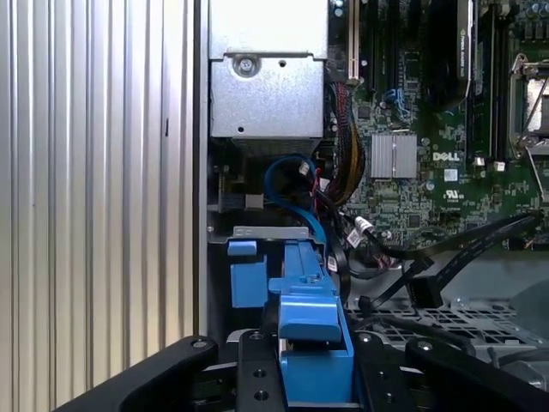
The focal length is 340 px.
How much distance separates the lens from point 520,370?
0.698 ft

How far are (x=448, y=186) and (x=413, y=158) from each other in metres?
0.05

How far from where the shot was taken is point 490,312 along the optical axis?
33.0cm

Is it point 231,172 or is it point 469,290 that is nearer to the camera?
point 231,172

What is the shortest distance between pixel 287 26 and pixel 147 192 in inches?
9.23

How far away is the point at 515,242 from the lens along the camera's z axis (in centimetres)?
32.8

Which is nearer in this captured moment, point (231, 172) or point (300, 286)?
point (300, 286)

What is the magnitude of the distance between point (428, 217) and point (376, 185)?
6.1 cm

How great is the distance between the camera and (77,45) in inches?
13.81

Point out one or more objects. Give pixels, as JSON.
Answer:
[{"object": "blue wire", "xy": [269, 183]}]

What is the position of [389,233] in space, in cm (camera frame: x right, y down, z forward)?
(11.2, 2.4, 33.2)

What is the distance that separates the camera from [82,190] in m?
0.35

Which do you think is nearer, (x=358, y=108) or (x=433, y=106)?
(x=433, y=106)

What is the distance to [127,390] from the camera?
83 mm

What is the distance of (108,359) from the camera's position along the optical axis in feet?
1.17

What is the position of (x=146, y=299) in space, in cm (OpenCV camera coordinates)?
(-13.5, 9.5, 35.4)

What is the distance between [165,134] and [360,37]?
8.53 inches

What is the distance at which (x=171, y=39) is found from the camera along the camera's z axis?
0.35m
